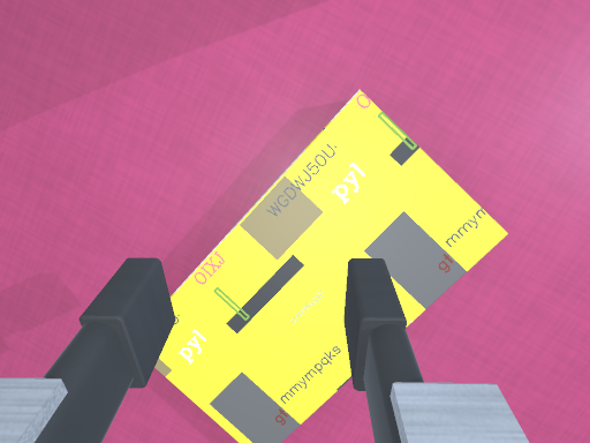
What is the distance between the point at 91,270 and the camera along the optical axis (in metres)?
0.241

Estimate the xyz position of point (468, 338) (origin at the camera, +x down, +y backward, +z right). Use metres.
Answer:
(0.080, -0.227, 0.118)

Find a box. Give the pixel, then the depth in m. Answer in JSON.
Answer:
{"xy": [293, 270], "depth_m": 0.204}

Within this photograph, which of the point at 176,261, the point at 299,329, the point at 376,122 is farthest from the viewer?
the point at 176,261

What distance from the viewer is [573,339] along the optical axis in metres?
0.222

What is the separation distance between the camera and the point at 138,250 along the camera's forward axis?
23.6cm

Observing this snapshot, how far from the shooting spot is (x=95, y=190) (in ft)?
0.762

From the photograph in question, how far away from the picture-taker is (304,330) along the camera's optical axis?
0.684 ft

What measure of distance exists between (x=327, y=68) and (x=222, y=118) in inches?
2.92

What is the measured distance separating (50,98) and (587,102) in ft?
1.125

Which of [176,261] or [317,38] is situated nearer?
[317,38]

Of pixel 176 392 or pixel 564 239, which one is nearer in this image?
pixel 564 239

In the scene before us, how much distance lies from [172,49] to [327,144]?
0.121 meters

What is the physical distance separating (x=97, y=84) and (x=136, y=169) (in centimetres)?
6.0

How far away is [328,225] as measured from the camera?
198mm

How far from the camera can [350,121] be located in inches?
7.46

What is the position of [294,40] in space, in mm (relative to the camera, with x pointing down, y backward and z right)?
(-113, -209, 0)

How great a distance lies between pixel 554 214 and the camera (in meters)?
0.212
